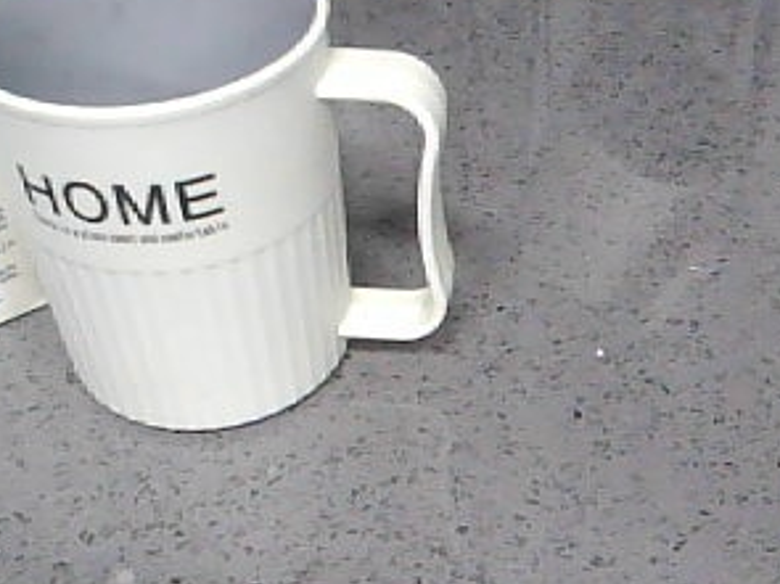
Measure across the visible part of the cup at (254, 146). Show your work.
Real span ≈ 10.0 cm
Edges: (23, 236), (435, 76)
Span in the image = √((435 − 23)² + (236 − 76)²) = 442 px
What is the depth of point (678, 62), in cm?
44.8
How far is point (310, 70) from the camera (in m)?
0.285
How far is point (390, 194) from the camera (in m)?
0.404
